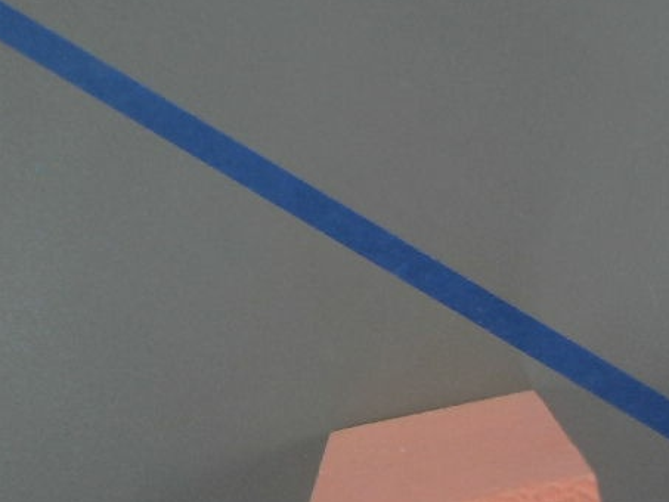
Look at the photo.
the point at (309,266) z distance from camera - 195 millimetres
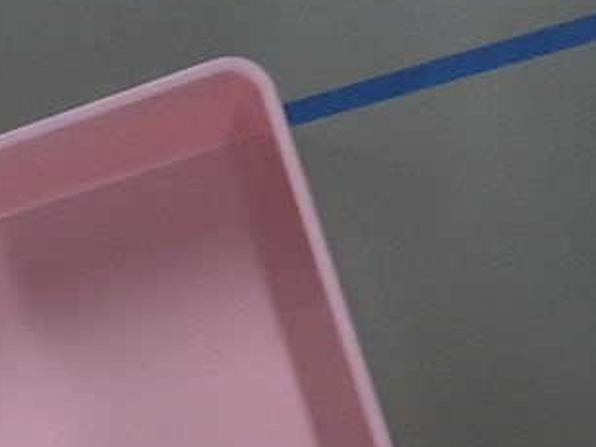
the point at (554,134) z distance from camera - 359 millimetres
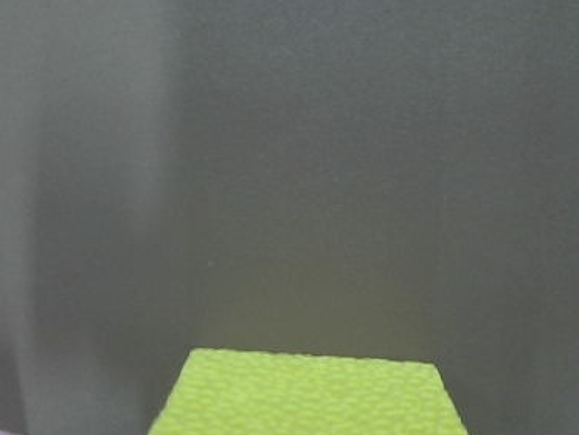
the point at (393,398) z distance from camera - 160 millimetres
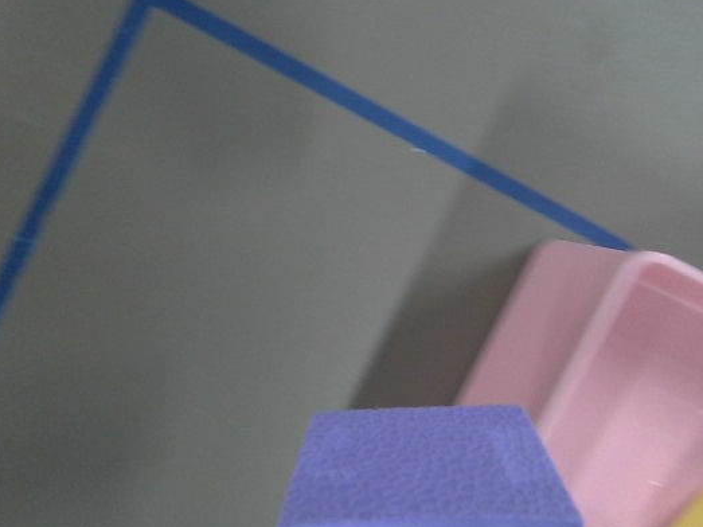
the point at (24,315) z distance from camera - 303 millimetres
